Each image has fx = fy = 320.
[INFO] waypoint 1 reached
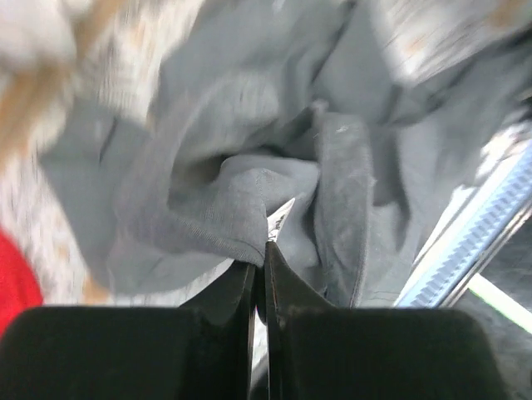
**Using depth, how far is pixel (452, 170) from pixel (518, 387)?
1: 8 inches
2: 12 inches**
2

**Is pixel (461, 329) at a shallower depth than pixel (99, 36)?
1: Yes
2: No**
1

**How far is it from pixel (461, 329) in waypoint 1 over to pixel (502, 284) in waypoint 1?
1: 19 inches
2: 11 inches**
1

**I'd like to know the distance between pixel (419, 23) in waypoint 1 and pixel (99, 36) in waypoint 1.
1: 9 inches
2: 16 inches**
2

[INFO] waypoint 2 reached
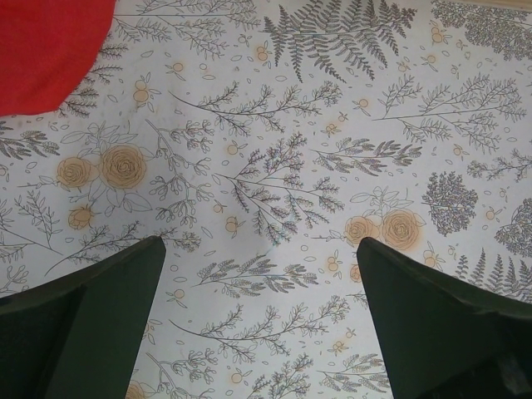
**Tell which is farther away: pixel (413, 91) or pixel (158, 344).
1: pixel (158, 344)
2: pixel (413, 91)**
2

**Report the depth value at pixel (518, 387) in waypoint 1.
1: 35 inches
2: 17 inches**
2

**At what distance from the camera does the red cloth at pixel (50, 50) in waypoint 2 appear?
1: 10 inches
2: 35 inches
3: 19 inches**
1

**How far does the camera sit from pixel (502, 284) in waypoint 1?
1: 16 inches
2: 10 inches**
1

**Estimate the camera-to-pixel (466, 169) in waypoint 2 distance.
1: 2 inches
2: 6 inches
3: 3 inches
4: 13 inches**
4

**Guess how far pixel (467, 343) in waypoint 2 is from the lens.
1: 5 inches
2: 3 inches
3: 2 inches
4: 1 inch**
2

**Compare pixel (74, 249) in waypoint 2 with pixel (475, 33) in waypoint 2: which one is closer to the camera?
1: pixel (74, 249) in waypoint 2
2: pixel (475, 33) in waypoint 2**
1

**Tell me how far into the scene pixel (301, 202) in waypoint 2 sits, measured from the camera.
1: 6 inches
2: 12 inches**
2

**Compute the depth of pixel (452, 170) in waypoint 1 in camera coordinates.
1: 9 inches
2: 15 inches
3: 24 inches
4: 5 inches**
2

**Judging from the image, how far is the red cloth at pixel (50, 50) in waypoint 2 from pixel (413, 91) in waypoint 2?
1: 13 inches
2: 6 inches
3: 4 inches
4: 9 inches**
1

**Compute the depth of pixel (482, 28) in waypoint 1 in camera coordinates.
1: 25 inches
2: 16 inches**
2

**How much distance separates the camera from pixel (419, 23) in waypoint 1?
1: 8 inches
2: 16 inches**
2

